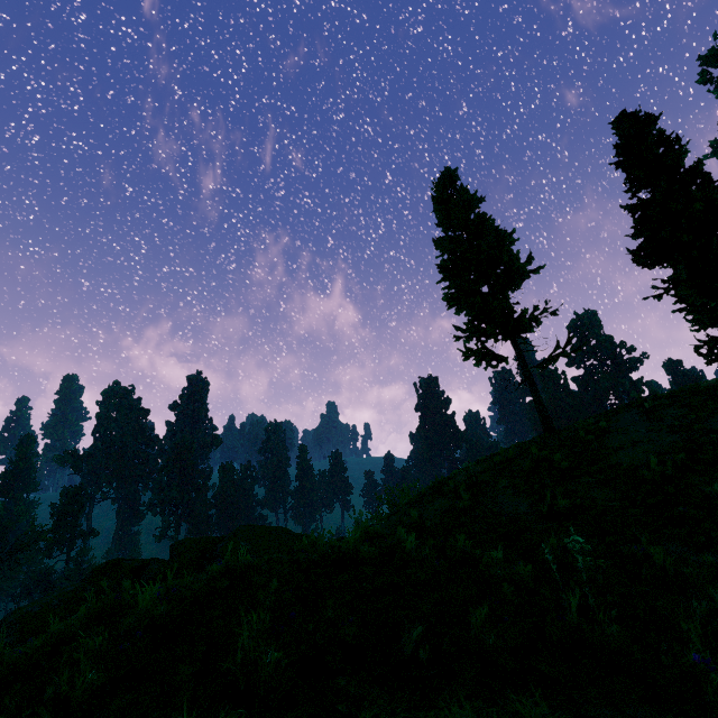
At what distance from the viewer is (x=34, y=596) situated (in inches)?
2618

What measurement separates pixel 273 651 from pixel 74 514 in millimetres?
97887

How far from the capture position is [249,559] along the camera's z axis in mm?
5508

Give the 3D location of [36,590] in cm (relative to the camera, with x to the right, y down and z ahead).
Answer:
(-5969, 4287, 6644)

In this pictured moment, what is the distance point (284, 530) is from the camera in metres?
12.1

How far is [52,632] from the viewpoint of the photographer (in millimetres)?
4199

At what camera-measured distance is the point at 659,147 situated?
1923 cm

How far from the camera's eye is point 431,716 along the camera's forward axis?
1.97 meters

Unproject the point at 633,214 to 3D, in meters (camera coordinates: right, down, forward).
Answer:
(15.15, -7.96, 19.83)

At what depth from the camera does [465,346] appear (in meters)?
18.6

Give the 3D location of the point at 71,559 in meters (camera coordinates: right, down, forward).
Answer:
(-54.56, 37.97, 68.06)

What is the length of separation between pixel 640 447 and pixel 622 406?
432 cm

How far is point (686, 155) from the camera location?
56.9ft

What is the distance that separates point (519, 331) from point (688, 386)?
613 cm

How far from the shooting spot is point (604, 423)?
38.0ft
